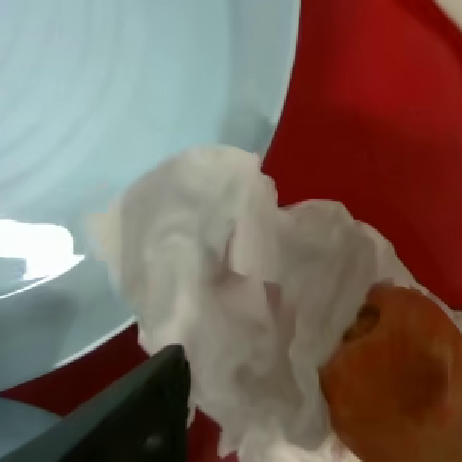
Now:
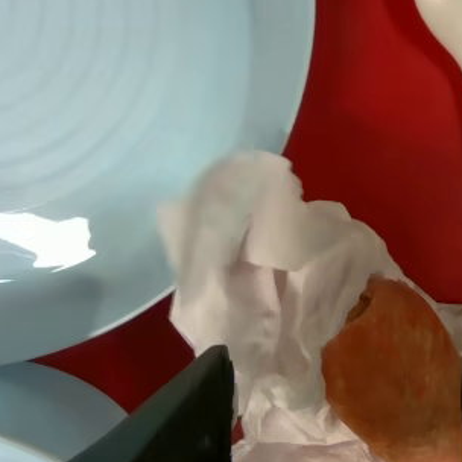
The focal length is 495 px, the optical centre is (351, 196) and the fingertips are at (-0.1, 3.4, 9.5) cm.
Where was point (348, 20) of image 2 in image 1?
out of view
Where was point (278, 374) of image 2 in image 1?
[275, 401]
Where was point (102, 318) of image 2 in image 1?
[73, 343]
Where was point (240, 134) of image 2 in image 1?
[220, 130]
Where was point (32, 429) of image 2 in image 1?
out of view
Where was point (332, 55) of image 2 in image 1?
[323, 36]
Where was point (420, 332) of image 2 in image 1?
[438, 346]
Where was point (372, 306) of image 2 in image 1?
[383, 319]
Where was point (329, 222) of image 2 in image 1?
[326, 226]
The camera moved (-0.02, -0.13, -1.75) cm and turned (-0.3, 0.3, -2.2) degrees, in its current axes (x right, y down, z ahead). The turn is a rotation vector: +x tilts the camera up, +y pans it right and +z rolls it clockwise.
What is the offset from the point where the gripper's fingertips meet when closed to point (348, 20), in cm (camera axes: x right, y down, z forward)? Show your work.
In image 1: out of view, so can't triangulate
Estimated depth ≈ 14.2 cm
Right of the camera = (x − centre x) × depth / focal length = (348 − 351) × 14.2 / 495 = -0.1 cm
Down from the camera = (y − centre y) × depth / focal length = (20 − 196) × 14.2 / 495 = -5.0 cm
Offset = (right, down, depth) − fingertips = (-0.1, -5.0, 14.2) − (-0.1, 3.4, 9.5) = (0.0, -8.4, 4.7) cm
Between the fingers? no
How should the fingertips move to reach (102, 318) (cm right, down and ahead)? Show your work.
In image 1: (73, 343)
Lens distortion: small
Without the rotation = (73, 343) rotated by (0.3, -0.3, 2.2) degrees = (65, 330)
Parallax in x = 65 − 102 = -37 px
Pixels from centre = 65 − 351 = -286 px
Depth = (focal length × move right − pixels from centre × move ahead) / parallax = (495 × (-0.02) − (-286) × (-1.75)) / (-37) = (-9.9 − 500.5) / (-37) = -510.4 / (-37) = 13.8 cm
Right of the camera = (x − centre x) × depth / focal length = (102 − 351) × 13.8 / 495 = -6.9 cm
Down from the camera = (y − centre y) × depth / focal length = (318 − 196) × 13.8 / 495 = 3.4 cm
Offset = (right, down, depth) − fingertips = (-6.9, 3.4, 13.8) − (-0.1, 3.4, 9.5) = (-6.8, 0.0, 4.3) cm
Between the fingers? no
